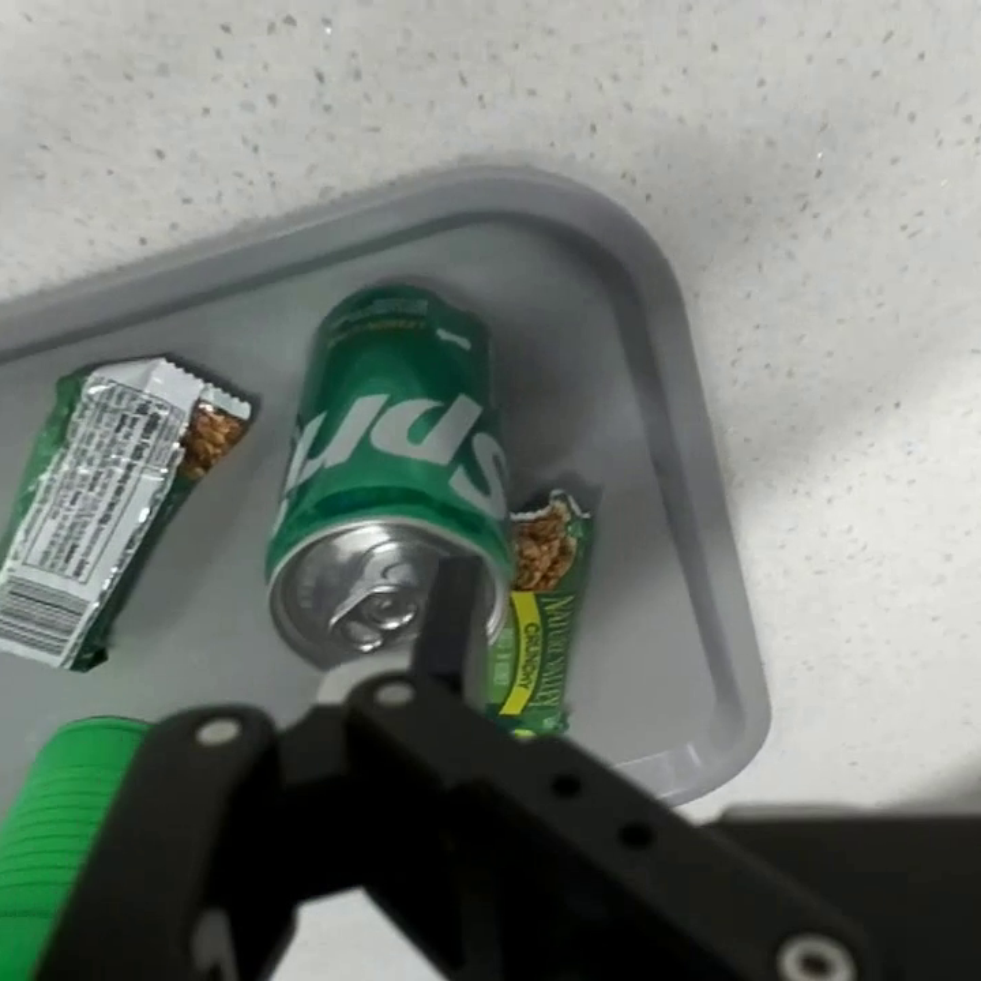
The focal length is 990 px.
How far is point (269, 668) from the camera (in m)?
0.387
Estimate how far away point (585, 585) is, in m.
0.364
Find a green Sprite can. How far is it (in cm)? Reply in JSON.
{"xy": [391, 495], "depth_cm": 21.3}
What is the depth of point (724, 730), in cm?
42.7
